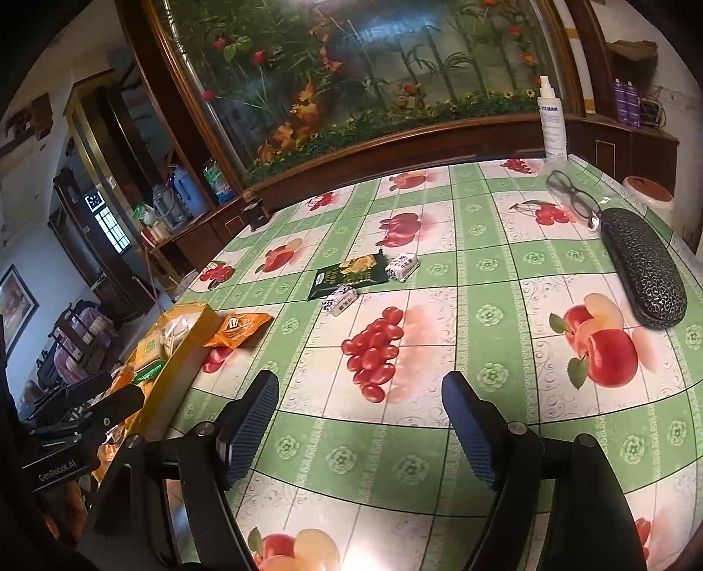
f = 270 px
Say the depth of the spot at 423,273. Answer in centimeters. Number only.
27.2
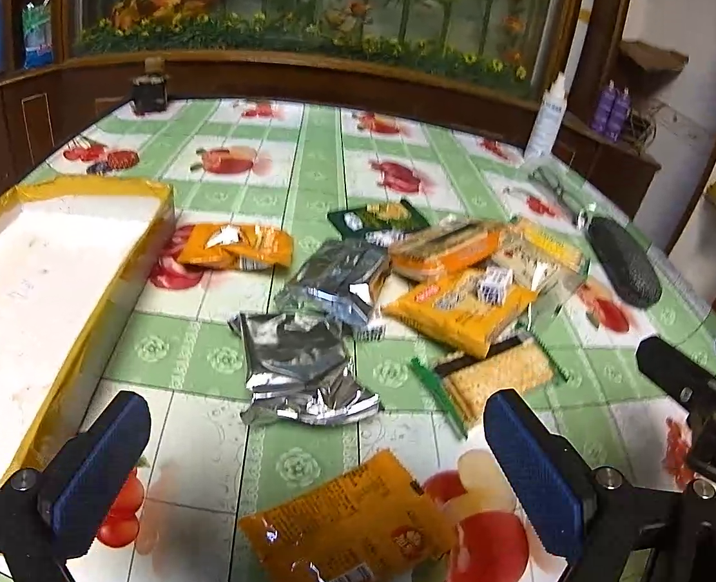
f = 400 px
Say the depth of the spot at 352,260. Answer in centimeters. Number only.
27.3
